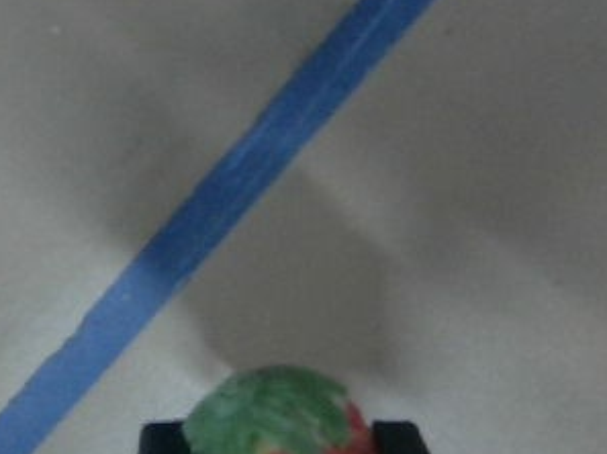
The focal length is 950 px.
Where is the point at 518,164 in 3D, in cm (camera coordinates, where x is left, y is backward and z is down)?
(-3.8, -17.2, -1.1)

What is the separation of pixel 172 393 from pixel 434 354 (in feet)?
0.16

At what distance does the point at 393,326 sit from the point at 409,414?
1.7 cm

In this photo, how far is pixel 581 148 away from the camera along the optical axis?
6.76 inches

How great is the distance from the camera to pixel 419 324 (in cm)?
17.9

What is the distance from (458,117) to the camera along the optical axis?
0.559 feet

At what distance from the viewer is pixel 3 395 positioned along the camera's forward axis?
182 millimetres

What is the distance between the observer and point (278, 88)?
0.17m

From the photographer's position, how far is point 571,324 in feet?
0.59

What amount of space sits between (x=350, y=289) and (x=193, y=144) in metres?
0.04

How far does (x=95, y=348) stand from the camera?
180 mm

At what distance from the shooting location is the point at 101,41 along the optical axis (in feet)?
0.55

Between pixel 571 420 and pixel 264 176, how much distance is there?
7.1cm

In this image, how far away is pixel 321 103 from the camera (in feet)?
0.56

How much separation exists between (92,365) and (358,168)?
0.06 meters

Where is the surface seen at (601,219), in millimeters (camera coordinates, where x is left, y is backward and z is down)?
(-52, -174, -2)

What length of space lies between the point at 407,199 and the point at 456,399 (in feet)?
0.13

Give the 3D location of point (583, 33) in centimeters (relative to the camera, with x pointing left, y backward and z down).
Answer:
(-4.8, -16.7, -3.4)
